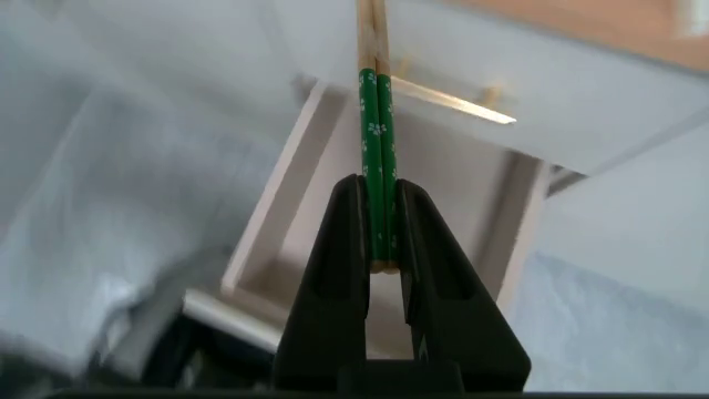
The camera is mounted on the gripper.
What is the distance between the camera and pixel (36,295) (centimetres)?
107.6 cm.
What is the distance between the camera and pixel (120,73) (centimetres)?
80.2 cm.
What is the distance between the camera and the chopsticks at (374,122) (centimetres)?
13.8 cm.
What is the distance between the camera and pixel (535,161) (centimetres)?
51.4 cm.
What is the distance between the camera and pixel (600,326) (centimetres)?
93.5 cm.
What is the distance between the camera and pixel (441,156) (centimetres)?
64.7 cm.
